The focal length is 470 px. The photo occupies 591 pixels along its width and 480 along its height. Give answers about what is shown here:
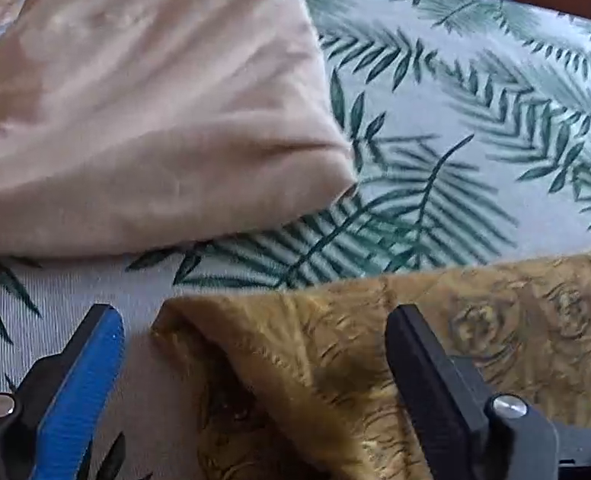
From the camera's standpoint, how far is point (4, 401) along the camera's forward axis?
71 millimetres

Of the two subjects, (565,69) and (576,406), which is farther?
(565,69)

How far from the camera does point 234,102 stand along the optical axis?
7.18 inches

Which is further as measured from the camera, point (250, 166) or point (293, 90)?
point (293, 90)

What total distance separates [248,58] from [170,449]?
165 millimetres

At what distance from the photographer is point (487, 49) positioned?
0.301 m

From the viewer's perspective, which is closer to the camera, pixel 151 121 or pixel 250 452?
pixel 250 452

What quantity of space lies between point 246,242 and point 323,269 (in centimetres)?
3.0

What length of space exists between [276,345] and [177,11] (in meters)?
0.182

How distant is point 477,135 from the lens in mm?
237

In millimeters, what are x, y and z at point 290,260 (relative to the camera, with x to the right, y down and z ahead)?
(-2, 8, 175)

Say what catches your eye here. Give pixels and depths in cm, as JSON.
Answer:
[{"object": "bed", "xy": [532, 112], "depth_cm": 26.2}, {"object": "gold patterned garment", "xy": [532, 371], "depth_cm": 13.8}, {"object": "folded beige blanket", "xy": [144, 97], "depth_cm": 18.0}]

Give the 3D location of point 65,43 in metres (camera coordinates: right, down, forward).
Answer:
(-0.113, -0.096, 0.198)

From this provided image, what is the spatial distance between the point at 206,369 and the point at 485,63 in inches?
10.58

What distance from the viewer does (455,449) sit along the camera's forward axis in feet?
0.243

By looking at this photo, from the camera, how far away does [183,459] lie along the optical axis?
0.128 metres

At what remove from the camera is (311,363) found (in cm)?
12.3

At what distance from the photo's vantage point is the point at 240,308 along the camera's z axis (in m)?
0.132
